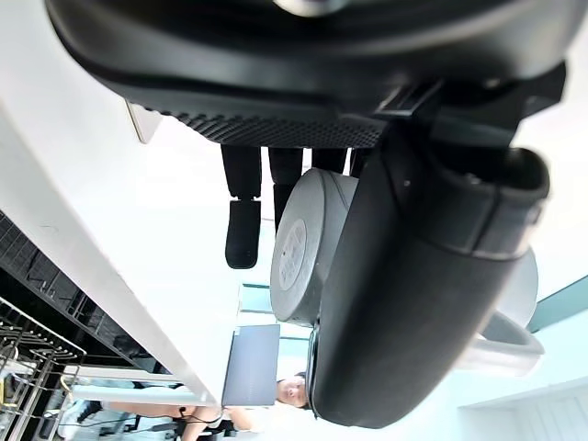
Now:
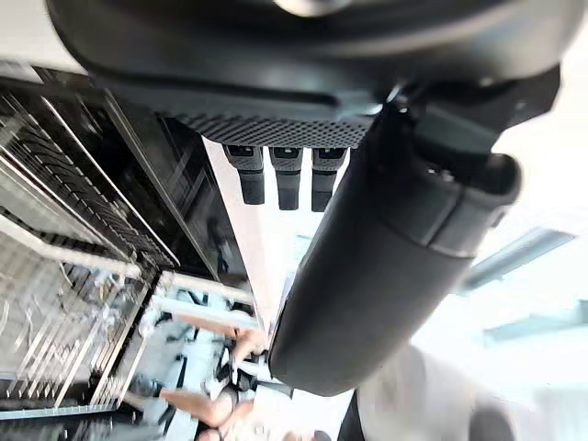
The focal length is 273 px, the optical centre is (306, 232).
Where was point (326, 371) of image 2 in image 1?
on the gripper
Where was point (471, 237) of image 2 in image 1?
on the gripper
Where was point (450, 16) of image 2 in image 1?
on the gripper
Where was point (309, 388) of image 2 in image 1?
on the gripper
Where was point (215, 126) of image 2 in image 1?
on the gripper
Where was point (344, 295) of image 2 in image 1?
on the gripper
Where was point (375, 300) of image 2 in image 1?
on the gripper
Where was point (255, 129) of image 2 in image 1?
on the gripper
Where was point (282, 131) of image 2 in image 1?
on the gripper
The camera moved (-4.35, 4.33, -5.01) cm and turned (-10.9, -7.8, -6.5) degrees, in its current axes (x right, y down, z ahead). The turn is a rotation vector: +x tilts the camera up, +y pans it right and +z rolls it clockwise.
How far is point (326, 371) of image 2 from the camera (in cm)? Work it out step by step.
Same point in image 1: it moves with the camera, so can't triangulate
Estimated depth ≈ 7.4 cm
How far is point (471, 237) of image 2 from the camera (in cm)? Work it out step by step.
Same point in image 1: it moves with the camera, so can't triangulate
Estimated depth ≈ 4.7 cm
